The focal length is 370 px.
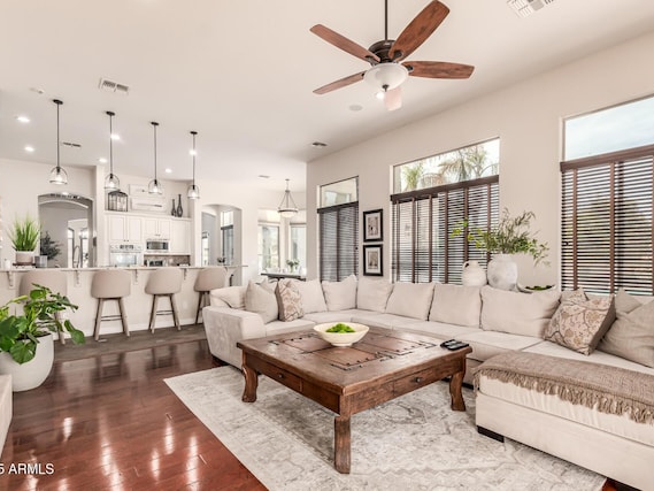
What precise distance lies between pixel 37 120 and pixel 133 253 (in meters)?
3.76

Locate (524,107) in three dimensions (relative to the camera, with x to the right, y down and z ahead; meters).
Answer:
(2.18, -1.52, 4.02)

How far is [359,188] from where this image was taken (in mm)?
6226

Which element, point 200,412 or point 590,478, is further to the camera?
point 200,412

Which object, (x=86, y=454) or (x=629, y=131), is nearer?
(x=86, y=454)

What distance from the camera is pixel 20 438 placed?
2466mm

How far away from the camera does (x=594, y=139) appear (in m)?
3.60

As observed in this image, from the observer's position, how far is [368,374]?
7.13ft

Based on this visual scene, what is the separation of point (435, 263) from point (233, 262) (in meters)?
6.36

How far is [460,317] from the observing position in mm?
3781

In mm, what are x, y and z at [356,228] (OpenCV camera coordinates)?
(511, -293, 6290)

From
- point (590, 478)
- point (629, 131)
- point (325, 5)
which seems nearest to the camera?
point (590, 478)

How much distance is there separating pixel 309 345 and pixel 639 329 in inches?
91.3

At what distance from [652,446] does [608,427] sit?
0.57 feet

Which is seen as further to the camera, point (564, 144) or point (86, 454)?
point (564, 144)

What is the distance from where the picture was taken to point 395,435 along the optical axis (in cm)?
238

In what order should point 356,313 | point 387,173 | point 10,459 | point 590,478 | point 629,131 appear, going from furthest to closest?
point 387,173
point 356,313
point 629,131
point 10,459
point 590,478

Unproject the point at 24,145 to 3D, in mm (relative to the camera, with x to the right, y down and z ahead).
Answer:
(-4987, -1654, 6341)

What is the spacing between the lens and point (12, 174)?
7.29m

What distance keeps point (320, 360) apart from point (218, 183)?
777 centimetres

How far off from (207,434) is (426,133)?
14.4 feet

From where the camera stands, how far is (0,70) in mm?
3823

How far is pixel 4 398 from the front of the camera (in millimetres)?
2300
